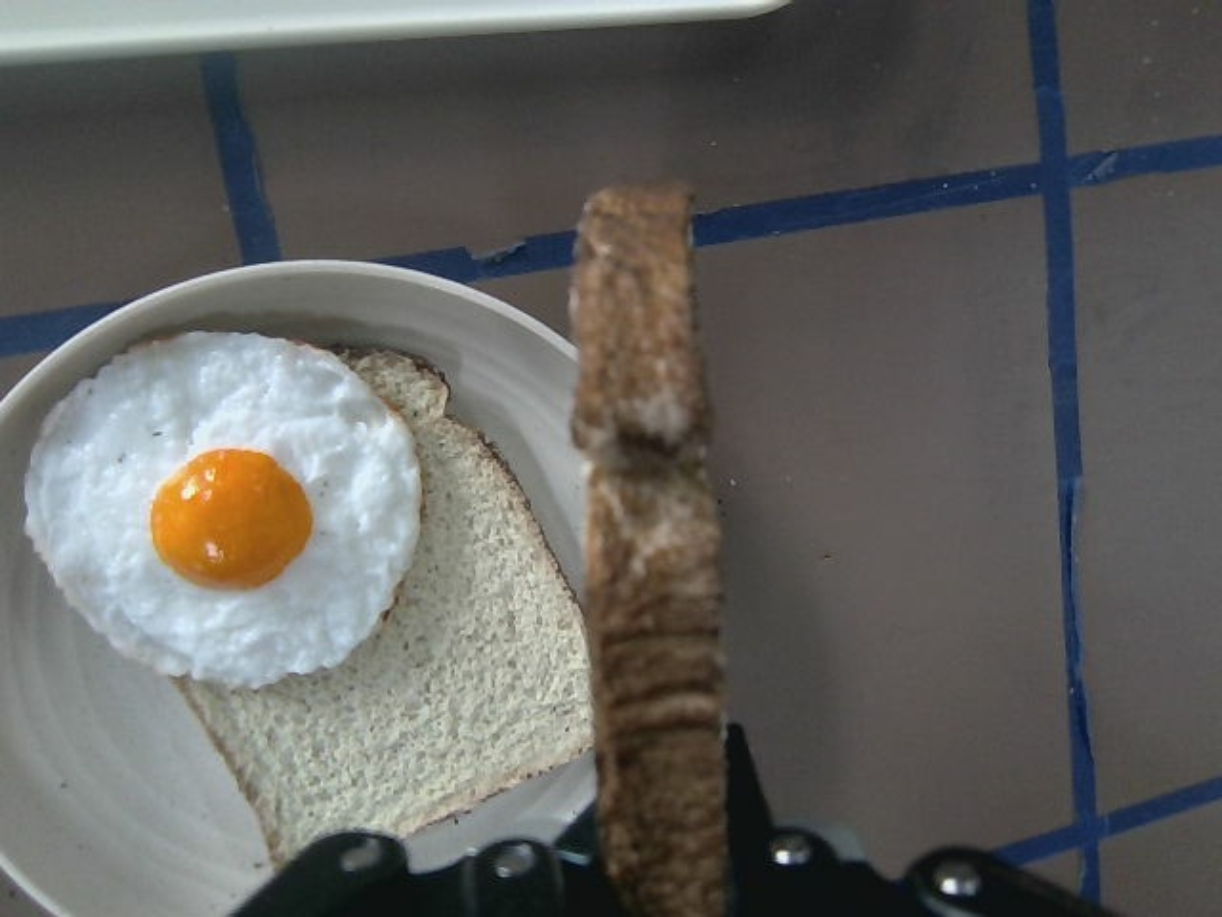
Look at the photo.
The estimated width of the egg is 0.092 m.
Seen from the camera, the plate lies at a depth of 0.234 m.
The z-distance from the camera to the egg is 0.210 m.
